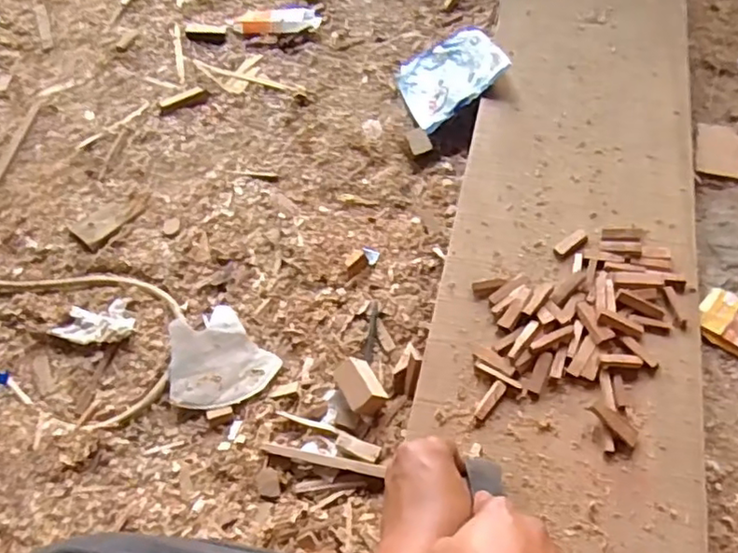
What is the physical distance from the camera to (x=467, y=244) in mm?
740

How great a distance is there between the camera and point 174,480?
0.679m

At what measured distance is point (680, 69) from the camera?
87.3 centimetres

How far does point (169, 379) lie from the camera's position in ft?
2.392

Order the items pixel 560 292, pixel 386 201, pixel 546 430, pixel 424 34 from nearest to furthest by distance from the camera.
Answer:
pixel 546 430
pixel 560 292
pixel 386 201
pixel 424 34

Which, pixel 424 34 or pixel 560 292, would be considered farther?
pixel 424 34

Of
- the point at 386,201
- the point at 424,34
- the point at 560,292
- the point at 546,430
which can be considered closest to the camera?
the point at 546,430

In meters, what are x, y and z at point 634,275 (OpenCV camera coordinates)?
(0.290, -0.001, 0.690)

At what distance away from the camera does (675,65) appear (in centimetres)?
87.6

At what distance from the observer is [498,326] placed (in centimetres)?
67.6

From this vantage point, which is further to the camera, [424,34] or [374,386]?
[424,34]

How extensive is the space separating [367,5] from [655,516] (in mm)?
909

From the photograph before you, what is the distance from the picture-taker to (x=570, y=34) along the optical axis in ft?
3.058

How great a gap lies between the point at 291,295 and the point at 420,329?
0.553ft

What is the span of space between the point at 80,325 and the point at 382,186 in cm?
42.0

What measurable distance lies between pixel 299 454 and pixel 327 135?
0.476 metres

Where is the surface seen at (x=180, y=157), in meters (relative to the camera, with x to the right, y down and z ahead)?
(-0.270, -0.171, 0.935)

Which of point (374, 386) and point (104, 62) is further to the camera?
point (104, 62)

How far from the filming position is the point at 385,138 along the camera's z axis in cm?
92.7

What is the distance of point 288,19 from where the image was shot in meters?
1.086

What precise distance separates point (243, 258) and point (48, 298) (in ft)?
0.792

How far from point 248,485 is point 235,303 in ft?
0.719

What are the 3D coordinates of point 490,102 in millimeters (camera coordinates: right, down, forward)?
(165, -237, 867)
